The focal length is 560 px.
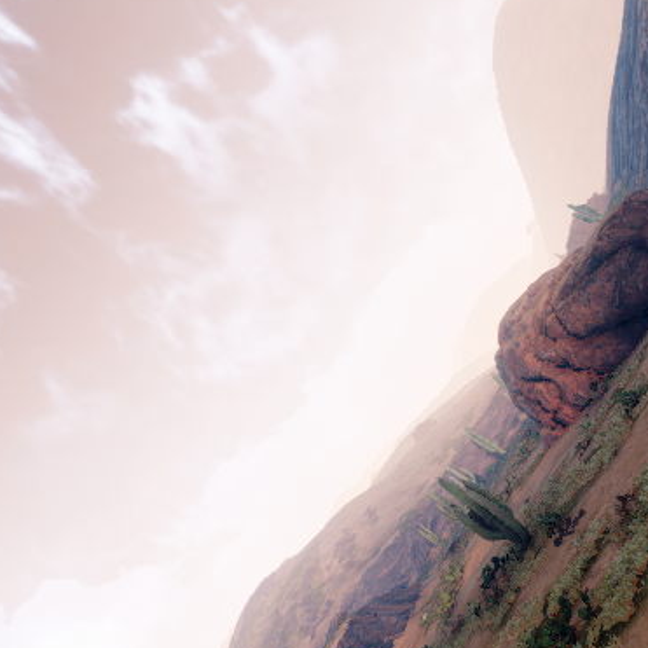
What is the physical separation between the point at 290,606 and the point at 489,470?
32.4 m

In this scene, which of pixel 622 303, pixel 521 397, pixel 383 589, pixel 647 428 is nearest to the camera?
pixel 647 428

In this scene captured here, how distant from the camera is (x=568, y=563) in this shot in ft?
33.5

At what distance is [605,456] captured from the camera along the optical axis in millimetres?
12388

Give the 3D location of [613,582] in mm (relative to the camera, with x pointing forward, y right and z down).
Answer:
(7457, 4183, 3722)

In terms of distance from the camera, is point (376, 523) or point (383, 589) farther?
point (376, 523)

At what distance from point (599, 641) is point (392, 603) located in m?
32.2

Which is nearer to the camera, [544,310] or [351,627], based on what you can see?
[544,310]

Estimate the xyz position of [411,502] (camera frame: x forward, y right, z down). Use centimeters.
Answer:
(6842, 1134, 2284)

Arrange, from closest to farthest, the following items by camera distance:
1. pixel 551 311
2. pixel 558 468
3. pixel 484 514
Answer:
pixel 484 514 < pixel 558 468 < pixel 551 311

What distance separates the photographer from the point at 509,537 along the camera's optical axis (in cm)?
1454

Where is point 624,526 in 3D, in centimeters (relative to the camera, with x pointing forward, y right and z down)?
(838, 483, 325)

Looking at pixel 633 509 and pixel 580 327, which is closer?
pixel 633 509

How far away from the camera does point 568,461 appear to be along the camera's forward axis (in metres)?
16.6

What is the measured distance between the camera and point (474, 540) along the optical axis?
1151 inches

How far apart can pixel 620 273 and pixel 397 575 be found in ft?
159

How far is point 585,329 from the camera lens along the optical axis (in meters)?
20.3

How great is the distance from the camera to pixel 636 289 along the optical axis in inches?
746

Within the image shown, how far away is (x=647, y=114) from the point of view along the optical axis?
146 feet

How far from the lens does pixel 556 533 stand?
1248 centimetres

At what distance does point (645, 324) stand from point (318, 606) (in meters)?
58.2

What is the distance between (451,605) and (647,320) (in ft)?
43.8

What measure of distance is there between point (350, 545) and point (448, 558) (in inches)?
1488
